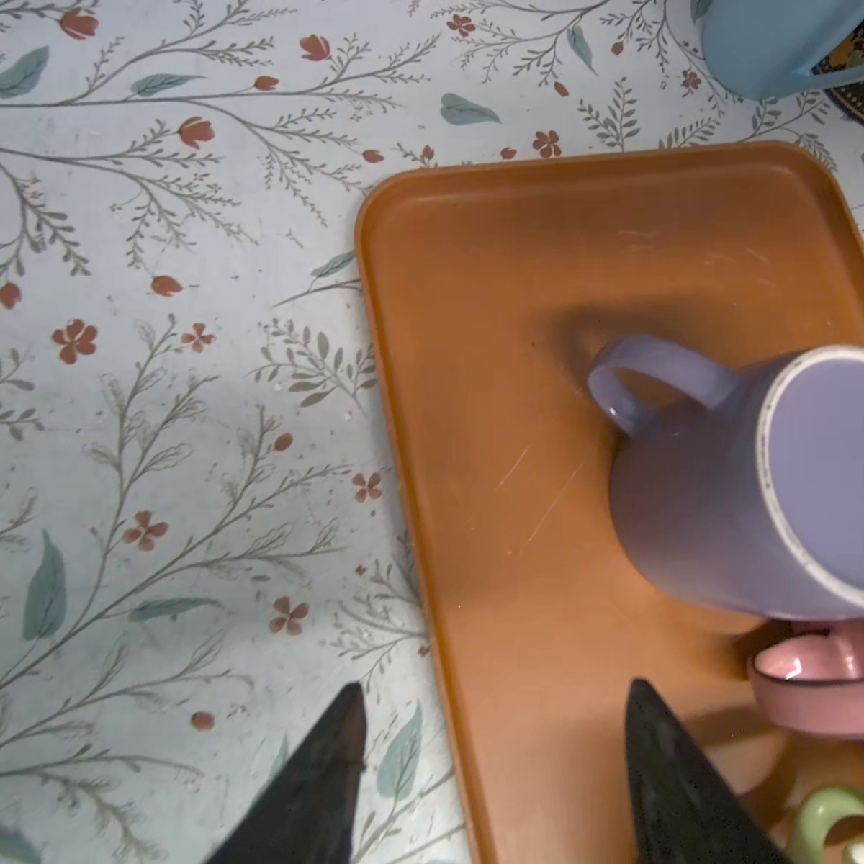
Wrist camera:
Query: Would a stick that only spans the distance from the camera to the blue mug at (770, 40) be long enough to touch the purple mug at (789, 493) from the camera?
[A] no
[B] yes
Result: B
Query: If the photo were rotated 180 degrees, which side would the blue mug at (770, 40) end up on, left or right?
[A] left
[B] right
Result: A
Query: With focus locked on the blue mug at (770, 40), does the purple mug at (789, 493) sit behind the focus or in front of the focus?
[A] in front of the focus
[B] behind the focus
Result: A
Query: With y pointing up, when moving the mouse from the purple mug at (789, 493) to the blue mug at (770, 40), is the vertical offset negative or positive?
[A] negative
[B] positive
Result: B
